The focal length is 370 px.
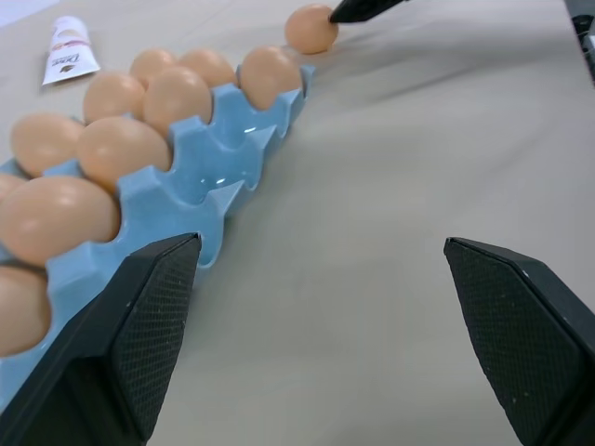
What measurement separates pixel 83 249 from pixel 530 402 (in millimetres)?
145

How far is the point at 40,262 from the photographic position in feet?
0.47

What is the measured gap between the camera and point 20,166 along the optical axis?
0.19 metres

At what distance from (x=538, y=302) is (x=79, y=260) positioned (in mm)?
141

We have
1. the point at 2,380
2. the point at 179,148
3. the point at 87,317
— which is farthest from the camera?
the point at 179,148

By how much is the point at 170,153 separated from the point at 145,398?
0.14 metres

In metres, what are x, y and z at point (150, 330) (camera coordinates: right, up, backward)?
(-0.028, -0.020, -0.068)

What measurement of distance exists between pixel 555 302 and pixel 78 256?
0.477ft

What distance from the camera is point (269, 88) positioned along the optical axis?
0.22 metres

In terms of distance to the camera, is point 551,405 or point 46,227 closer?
point 551,405

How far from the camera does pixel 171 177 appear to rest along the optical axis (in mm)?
170

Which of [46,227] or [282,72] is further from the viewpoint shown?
[282,72]

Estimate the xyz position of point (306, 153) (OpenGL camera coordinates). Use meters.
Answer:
(0.005, 0.044, -0.226)

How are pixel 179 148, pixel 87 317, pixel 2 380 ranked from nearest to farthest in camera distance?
pixel 87 317
pixel 2 380
pixel 179 148

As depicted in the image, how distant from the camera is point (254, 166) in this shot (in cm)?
19.7

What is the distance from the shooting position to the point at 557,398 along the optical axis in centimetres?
6.1

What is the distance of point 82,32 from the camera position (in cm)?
41.6

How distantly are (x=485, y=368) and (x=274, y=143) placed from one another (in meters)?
0.16

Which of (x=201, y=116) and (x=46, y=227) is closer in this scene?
(x=46, y=227)

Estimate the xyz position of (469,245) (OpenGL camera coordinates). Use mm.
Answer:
(43, -5, -92)

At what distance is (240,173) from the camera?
19.7cm

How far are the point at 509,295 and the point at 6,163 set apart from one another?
24.0 cm

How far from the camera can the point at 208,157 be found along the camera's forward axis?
0.19 meters
